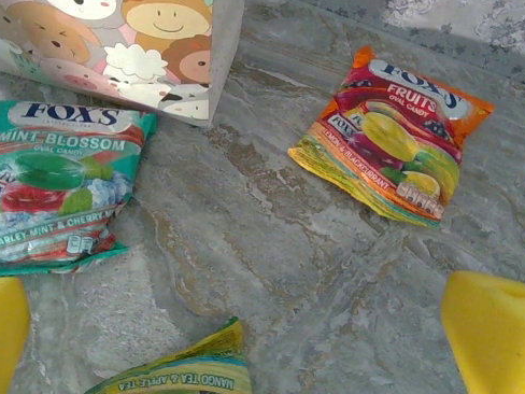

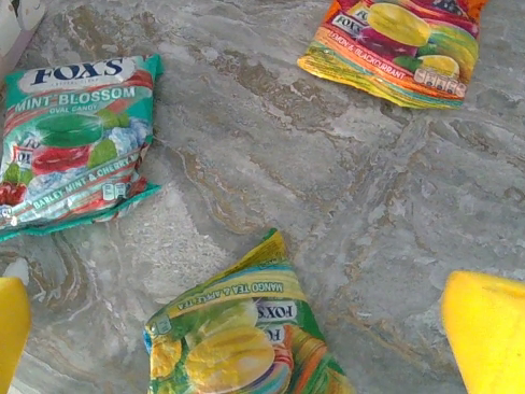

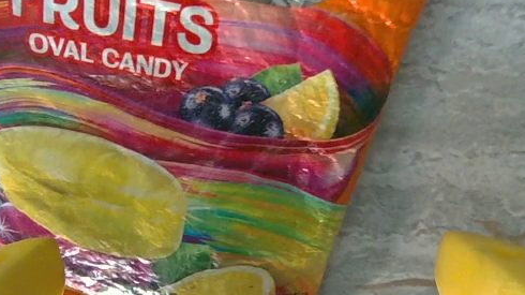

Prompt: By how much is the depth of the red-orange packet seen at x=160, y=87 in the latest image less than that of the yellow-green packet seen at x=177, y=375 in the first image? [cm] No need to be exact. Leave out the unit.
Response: 16

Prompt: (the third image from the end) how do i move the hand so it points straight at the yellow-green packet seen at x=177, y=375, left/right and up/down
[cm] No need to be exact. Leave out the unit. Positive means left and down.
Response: +3, +16

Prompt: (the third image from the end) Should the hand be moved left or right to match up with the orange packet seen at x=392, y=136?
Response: right

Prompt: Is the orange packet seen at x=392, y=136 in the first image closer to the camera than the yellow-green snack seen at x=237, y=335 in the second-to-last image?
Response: no

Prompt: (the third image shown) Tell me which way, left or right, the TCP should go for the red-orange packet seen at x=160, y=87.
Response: left

